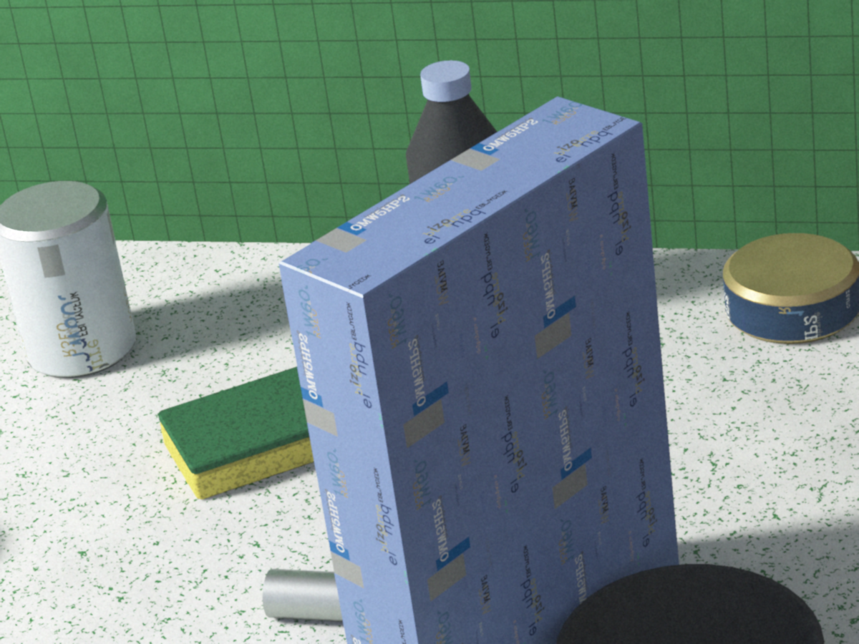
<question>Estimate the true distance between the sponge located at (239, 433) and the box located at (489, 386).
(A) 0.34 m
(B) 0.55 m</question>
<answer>(A) 0.34 m</answer>
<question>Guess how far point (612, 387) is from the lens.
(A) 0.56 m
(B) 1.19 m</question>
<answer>(B) 1.19 m</answer>
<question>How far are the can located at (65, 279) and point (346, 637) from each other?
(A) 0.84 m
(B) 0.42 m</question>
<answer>(B) 0.42 m</answer>
